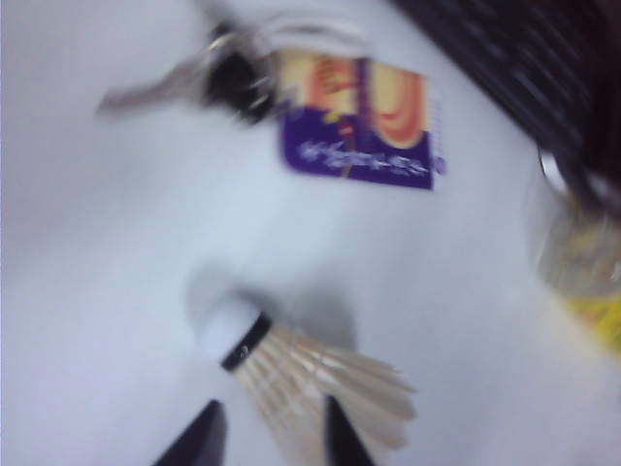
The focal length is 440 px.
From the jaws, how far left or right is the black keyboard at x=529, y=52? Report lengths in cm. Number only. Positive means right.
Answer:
13.9
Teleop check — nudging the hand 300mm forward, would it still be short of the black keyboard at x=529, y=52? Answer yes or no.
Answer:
no
